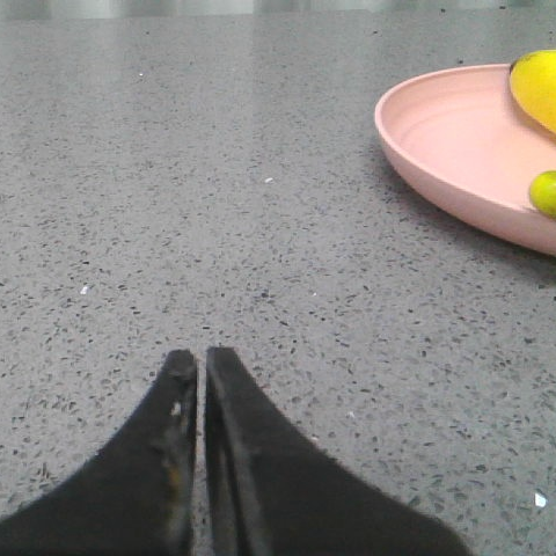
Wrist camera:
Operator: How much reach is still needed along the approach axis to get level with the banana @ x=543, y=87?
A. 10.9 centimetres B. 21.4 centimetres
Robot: B.
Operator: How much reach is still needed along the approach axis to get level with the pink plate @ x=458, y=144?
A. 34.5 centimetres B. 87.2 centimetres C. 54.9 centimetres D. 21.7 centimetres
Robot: D.
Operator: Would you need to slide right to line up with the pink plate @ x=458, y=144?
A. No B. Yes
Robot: B.
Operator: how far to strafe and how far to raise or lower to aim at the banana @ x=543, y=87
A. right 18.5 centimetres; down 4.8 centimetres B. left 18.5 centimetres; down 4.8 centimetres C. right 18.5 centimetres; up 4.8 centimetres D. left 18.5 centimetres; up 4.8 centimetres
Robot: C.
